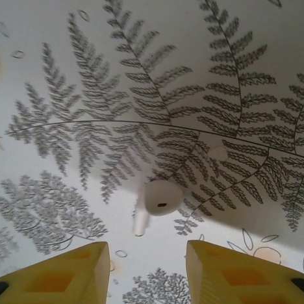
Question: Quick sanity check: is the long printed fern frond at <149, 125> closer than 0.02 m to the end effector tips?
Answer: no

